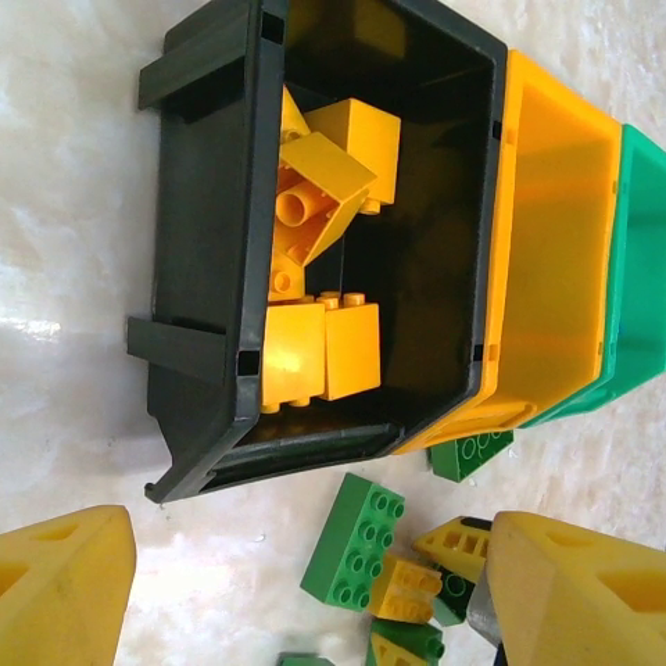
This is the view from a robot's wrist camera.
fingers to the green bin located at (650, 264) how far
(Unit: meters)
0.389 m

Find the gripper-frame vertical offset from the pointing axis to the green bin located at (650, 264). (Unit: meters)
down: 0.050 m

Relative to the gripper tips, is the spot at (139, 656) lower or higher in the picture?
lower

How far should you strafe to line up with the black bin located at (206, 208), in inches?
left: 1.3 in

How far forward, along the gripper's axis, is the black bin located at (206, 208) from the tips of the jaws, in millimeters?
105 mm

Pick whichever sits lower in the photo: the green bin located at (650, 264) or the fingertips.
the fingertips

